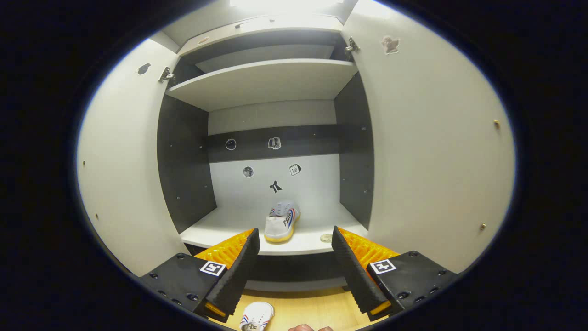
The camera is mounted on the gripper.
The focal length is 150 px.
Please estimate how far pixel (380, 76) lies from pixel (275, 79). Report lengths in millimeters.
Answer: 263
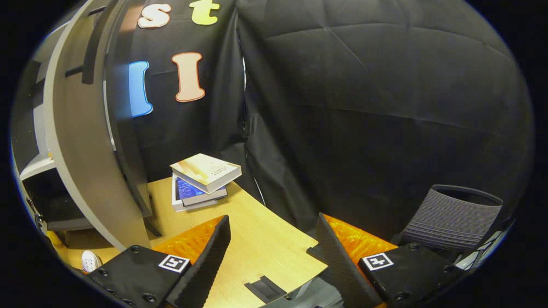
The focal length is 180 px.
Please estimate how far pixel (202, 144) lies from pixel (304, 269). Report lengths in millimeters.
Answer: 797
